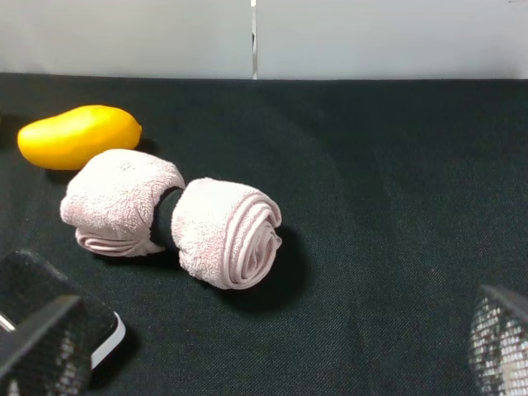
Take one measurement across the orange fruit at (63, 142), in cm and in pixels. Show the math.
Physical span ≈ 11.6 cm
Edges: (23, 156), (135, 119)
Apparent span = sqrt((135 - 23)^2 + (156 - 119)^2) = 118 px
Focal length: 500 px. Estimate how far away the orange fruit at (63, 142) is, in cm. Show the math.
Distance from the camera = focal length * physical span / apparent span = 500 * 11.6 / 118 = 49.2 cm
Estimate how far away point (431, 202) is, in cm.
51.2
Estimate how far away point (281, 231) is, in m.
0.483
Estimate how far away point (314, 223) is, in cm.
49.1
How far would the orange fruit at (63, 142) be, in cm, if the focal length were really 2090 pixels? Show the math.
Distance from the camera = focal length * physical span / apparent span = 2090 * 11.6 / 118 = 205.5 cm
